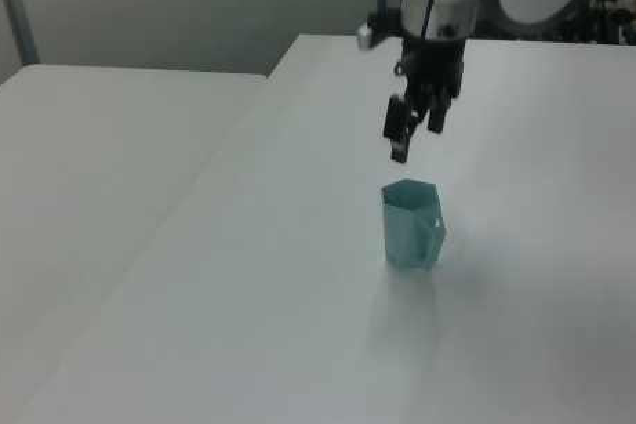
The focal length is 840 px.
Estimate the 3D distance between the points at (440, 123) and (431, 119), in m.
0.01
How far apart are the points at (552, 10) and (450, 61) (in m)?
0.18
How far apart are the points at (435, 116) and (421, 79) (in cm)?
12.5
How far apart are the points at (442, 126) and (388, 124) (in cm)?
12.7
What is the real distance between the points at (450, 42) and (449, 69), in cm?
3.3
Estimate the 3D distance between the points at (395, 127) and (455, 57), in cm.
11.2
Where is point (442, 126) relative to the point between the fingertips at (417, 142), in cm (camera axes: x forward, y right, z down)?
1.3, 3.6, -2.4
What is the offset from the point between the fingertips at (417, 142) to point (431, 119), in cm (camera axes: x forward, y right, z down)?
1.9, 2.3, -3.5
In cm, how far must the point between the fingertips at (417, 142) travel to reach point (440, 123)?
4.6
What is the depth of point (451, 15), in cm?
96.6
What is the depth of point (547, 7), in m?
0.85
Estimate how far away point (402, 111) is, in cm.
103.3
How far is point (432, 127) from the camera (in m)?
1.16
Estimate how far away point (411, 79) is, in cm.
103.9
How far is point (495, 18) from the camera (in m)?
0.88
